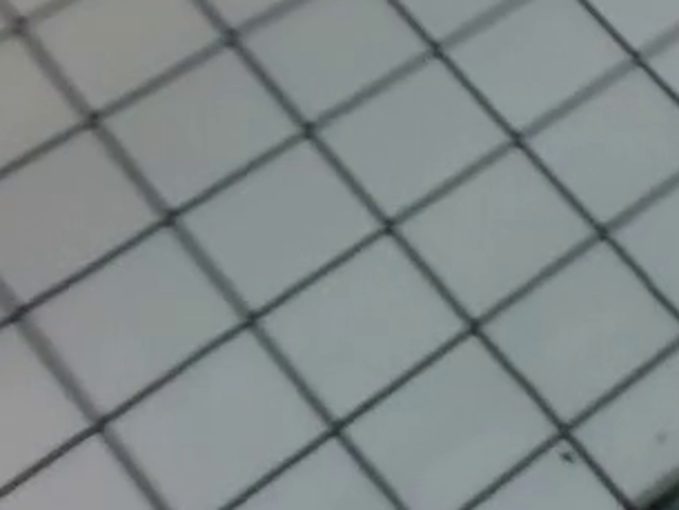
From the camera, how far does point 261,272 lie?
1.429 feet

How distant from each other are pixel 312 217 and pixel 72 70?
95 mm

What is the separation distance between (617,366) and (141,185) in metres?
0.17

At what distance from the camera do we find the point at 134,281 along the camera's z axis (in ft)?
1.42

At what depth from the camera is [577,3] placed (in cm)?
48.8

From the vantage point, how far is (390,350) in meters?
0.43

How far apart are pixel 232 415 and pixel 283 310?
3.9cm

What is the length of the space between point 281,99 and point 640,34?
0.13m

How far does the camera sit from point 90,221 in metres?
0.44

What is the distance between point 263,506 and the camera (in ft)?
1.32

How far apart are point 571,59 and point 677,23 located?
0.143 ft

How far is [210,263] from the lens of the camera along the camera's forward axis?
17.11 inches

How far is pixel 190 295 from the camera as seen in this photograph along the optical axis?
0.43 meters

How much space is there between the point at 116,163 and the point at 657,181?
0.18m

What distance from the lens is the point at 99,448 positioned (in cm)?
40.3

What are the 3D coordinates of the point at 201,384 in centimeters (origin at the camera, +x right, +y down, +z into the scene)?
(-4.2, 4.0, 41.7)

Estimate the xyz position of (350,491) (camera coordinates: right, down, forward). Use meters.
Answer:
(0.003, 0.072, 0.407)

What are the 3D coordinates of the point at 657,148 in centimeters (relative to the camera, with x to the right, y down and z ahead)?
(11.1, -3.8, 46.6)
